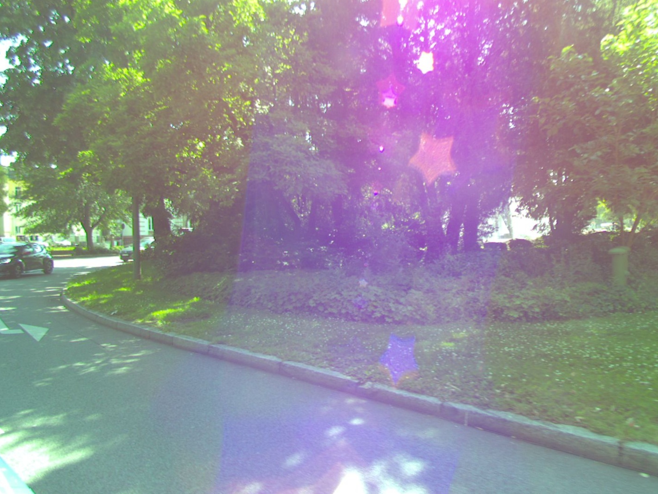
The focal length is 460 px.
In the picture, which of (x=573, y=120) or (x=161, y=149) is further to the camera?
(x=161, y=149)

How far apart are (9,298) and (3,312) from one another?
309 centimetres

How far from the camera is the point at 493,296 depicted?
6.76m

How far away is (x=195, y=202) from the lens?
64.0ft

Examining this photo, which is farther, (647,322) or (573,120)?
(573,120)

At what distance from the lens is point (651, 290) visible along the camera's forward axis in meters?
7.12

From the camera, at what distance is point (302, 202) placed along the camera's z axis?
25.9 m

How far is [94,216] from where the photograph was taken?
48.5 meters

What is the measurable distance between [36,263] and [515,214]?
72.6 ft

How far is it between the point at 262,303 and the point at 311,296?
1277mm

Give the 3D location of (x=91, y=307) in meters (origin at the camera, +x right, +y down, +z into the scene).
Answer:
(-4.92, 1.21, 10.10)

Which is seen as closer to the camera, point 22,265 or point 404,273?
point 404,273

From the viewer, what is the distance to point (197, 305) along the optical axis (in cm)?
909

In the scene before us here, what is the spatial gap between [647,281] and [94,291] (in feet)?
41.5

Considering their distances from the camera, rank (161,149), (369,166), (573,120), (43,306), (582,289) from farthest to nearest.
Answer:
(43,306)
(369,166)
(161,149)
(573,120)
(582,289)

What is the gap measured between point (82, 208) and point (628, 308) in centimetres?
4891

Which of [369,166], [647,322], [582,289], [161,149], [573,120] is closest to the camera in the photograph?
[647,322]

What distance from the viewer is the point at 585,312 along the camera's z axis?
626 centimetres

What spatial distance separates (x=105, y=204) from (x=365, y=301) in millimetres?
41572

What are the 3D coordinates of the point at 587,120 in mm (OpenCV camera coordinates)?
(5390, -2549, 9250)

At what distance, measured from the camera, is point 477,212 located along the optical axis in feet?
49.0

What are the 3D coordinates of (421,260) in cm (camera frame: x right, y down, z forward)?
(201, 28, 1001)

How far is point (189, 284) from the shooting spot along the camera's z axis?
11.0 m
